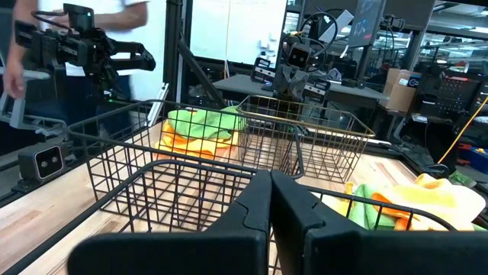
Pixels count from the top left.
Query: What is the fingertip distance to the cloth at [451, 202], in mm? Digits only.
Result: 449
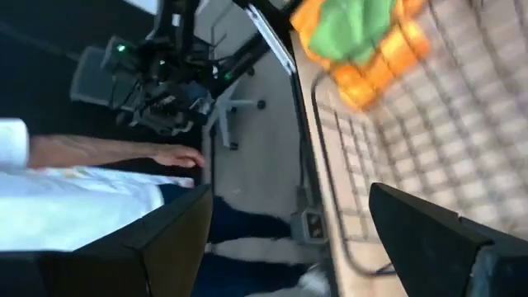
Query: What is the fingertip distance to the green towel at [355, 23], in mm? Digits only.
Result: 375
